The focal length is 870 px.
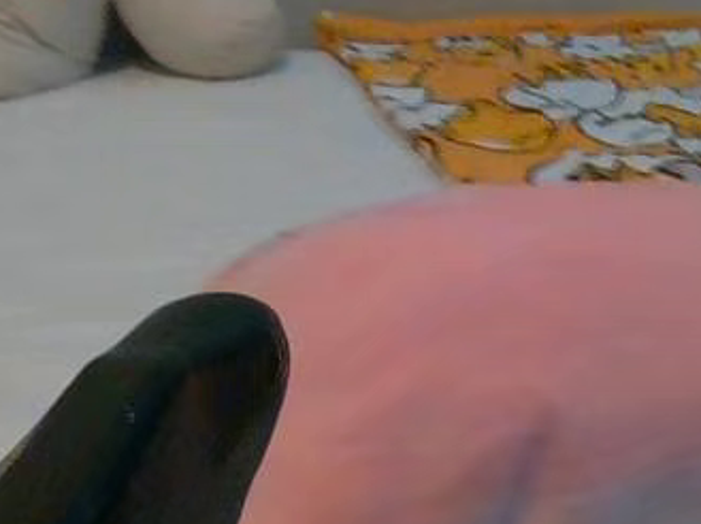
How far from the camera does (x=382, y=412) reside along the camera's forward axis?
1.045 ft

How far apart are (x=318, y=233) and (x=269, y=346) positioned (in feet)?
1.08

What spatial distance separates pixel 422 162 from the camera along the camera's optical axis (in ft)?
2.87

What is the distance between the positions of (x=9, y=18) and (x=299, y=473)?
934 millimetres

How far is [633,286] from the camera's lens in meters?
0.36

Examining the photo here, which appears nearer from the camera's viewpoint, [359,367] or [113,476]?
[113,476]

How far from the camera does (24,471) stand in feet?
0.23

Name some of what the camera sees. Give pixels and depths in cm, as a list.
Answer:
- pillow (582, 388): 32.8 cm

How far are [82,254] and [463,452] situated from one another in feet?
1.57

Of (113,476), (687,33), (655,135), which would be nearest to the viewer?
(113,476)

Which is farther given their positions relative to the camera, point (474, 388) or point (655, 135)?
point (655, 135)

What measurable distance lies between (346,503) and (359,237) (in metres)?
0.14

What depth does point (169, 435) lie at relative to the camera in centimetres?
7.5

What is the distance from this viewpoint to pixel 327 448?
0.31 metres

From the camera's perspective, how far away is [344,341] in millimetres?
341

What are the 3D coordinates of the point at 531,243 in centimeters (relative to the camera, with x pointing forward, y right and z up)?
(37.7, 8.1, 0.8)

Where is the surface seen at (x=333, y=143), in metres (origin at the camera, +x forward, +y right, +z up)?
(0.930, -0.015, 0.125)

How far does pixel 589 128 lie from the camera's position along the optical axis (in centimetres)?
93.2
